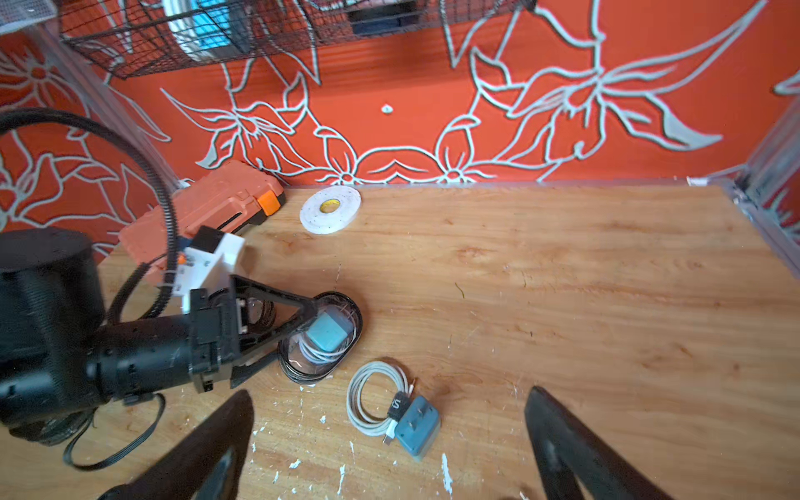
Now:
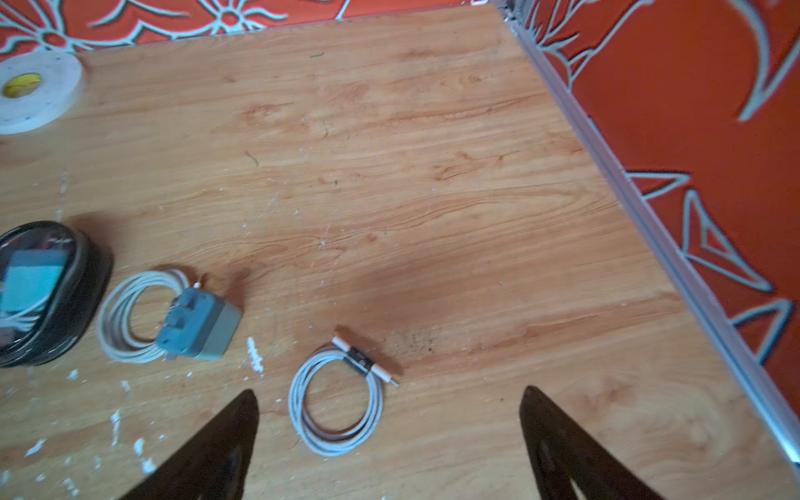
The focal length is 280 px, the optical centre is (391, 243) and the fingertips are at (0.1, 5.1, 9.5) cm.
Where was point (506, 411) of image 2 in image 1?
out of view
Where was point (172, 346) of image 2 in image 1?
[389, 432]
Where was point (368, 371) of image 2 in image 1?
out of view
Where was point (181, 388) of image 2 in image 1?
[387, 471]
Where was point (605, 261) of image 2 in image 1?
out of view
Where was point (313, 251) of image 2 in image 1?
[505, 394]
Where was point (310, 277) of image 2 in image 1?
[501, 419]
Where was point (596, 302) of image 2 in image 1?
out of view
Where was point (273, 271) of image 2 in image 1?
[468, 399]
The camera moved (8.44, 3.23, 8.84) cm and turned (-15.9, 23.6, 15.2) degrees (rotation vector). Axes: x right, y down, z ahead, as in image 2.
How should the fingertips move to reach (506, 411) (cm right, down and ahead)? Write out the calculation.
In image 1: out of view, so can't triangulate
Estimated depth ≈ 21.4 cm
Right of the camera ≈ 8.8 cm
Down from the camera ≈ 12.0 cm
Offset = (right, down, depth) - fingertips = (8.8, 12.0, 21.4) - (0.1, 5.1, 9.5) = (8.7, 6.9, 11.9) cm
Between the fingers? no
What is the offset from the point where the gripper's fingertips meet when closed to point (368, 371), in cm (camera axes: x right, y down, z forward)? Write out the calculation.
In image 1: out of view, so can't triangulate
Estimated depth ≈ 21.3 cm
Right of the camera ≈ -1.7 cm
Down from the camera ≈ 9.1 cm
Offset = (right, down, depth) - fingertips = (-1.7, 9.1, 21.3) - (0.1, 5.1, 9.5) = (-1.8, 4.0, 11.8) cm
Between the fingers? no
